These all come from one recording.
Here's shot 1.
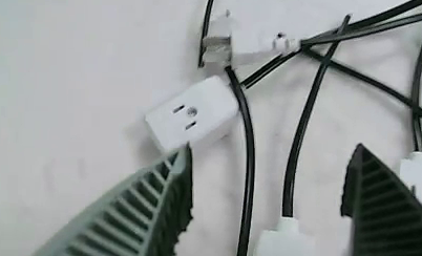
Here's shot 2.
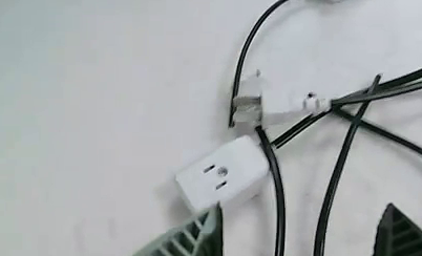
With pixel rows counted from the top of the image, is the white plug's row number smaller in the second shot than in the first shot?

No.

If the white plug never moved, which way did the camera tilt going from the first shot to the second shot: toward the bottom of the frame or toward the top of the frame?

Toward the top of the frame.

